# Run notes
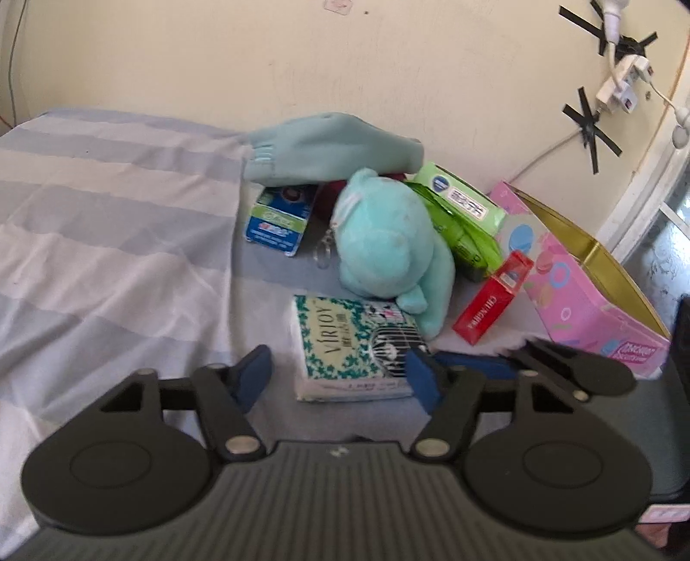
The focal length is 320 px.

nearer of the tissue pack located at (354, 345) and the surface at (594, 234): tissue pack located at (354, 345)
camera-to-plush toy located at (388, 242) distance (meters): 0.141
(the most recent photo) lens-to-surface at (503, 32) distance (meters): 0.299
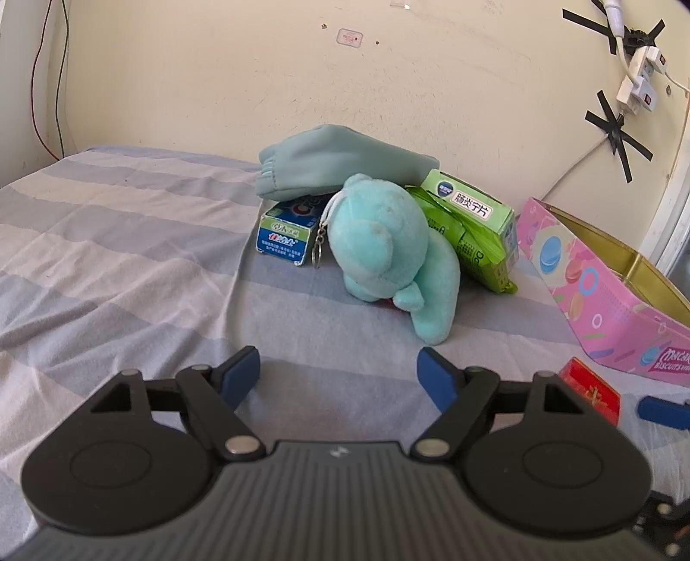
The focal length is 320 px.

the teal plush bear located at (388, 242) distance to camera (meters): 0.145
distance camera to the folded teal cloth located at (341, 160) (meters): 0.180
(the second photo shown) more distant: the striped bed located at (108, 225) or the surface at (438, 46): surface at (438, 46)
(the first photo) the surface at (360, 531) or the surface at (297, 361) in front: surface at (360, 531)
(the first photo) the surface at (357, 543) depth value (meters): 0.037
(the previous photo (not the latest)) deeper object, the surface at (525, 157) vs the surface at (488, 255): surface at (525, 157)
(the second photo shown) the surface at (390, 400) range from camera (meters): 0.147
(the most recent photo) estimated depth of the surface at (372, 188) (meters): 0.161
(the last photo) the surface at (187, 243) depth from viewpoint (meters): 0.217
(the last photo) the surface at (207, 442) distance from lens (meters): 0.063
